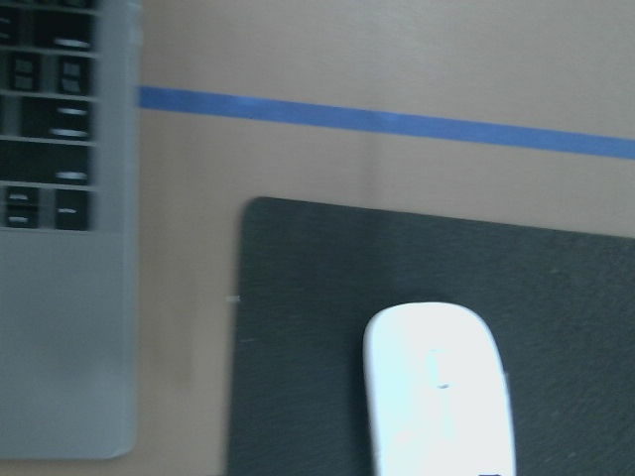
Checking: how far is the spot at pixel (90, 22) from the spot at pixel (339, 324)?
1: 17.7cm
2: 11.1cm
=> 1
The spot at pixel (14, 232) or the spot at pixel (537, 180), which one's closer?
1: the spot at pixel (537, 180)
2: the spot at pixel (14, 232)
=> 2
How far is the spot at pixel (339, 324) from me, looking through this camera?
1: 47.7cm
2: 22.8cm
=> 2
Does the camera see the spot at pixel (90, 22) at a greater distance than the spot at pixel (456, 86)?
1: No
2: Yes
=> 1
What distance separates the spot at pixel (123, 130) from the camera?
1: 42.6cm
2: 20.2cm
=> 2
